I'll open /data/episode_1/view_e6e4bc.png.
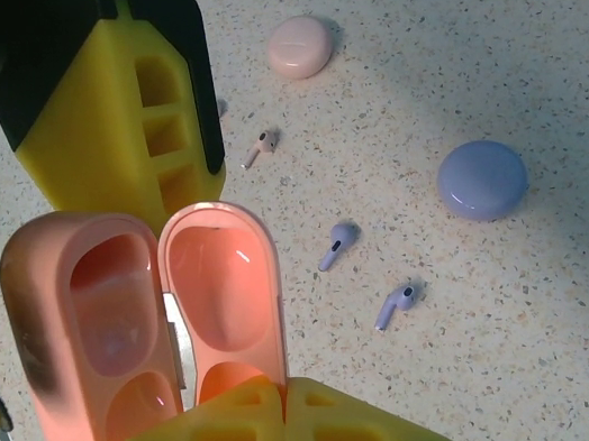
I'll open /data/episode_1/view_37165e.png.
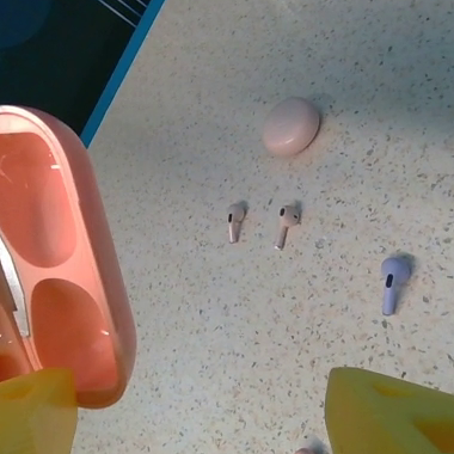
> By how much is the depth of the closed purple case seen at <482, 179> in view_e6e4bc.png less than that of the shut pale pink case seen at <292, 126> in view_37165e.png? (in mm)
103 millimetres
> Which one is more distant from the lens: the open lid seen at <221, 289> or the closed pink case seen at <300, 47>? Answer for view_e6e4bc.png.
the closed pink case
